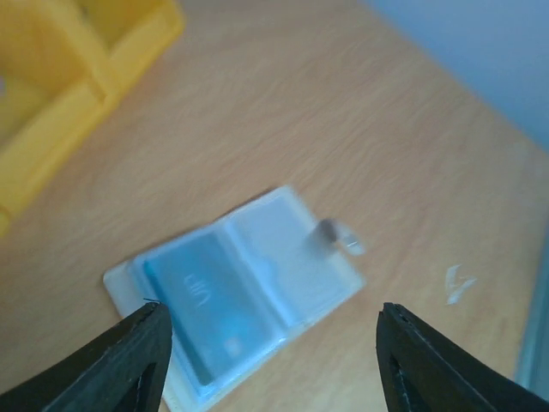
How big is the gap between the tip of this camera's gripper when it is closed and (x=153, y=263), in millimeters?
148

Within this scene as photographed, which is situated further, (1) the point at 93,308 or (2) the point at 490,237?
(2) the point at 490,237

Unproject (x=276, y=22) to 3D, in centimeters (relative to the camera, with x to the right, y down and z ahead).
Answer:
(0.7, -24.4, 45.0)

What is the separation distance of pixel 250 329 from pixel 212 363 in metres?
0.032

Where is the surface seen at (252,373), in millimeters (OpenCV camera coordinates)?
(-12, 111, 217)

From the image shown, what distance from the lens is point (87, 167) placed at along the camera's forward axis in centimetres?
25.2

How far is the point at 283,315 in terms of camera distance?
236mm

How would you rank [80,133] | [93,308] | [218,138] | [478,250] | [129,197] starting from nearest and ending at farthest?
1. [93,308]
2. [80,133]
3. [129,197]
4. [218,138]
5. [478,250]

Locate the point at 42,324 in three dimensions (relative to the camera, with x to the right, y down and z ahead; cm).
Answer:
(-13.3, 7.0, 19.3)

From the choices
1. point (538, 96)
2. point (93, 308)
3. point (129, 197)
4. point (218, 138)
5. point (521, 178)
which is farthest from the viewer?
point (538, 96)

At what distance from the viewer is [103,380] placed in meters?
0.065

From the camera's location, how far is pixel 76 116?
8.94 inches

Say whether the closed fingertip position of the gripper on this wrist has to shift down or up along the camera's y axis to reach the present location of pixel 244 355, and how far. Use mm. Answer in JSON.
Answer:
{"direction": "down", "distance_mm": 64}

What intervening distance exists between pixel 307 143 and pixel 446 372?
0.979 ft

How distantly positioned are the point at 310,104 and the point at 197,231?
0.214m

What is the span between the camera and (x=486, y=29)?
52.9 cm

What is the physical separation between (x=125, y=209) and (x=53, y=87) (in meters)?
0.111

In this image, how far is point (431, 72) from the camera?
0.530 meters

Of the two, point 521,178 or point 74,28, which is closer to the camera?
point 74,28

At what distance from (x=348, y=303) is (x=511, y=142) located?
41.9cm

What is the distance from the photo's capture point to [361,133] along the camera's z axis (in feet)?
1.270

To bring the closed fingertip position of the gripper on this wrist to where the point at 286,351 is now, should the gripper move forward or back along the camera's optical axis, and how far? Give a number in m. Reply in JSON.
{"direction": "forward", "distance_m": 0.137}

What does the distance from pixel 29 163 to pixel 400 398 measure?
22.2 cm

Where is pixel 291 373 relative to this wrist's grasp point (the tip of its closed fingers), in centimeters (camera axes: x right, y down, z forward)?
(1.2, 8.1, 13.0)

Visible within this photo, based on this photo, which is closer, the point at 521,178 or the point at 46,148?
the point at 46,148

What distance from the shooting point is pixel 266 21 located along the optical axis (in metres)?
0.443

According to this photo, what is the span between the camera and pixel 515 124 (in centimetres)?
53.7
